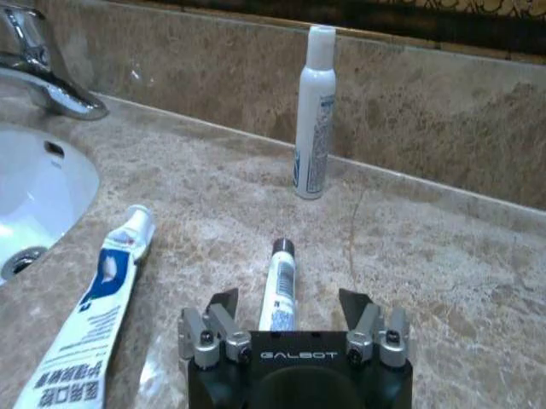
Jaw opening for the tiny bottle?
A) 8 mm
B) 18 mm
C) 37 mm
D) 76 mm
C
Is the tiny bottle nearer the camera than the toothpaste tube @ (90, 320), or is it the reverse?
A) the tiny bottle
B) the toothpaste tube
B
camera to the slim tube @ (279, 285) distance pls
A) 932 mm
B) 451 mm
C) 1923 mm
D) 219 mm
D
